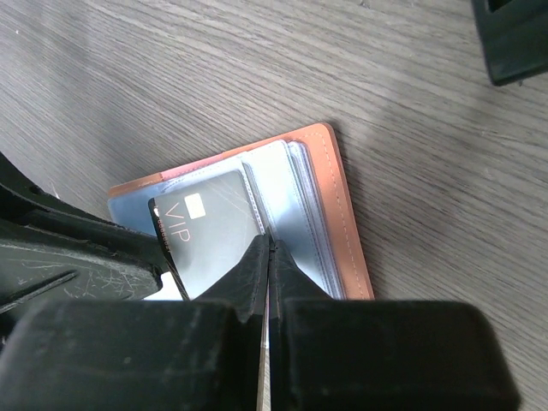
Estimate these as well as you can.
At what distance from the camera does point (x=209, y=49) appear? I need it in mm.
Answer: The depth is 151 millimetres.
At what distance from the camera does point (x=327, y=115) appear? I need it in mm.
Answer: 129 millimetres, roughly.
How much more remote from the camera is point (x=62, y=75) than point (x=523, y=275)? I need it in mm.
Answer: 116 millimetres behind.
Say which is nearer to the lens: point (x=228, y=165) or point (x=152, y=205).
Answer: I'd say point (x=228, y=165).
Checking: how far is point (x=116, y=239) from my camera right now? I need it in mm.
Answer: Maybe 166 millimetres.
Measure how far point (x=62, y=75) and point (x=116, y=239) are from each other. I need it in mm.
Answer: It comes to 136 millimetres.
how far is point (x=327, y=115) from point (x=152, y=205) in real life
I need it in mm.
Answer: I get 101 millimetres.
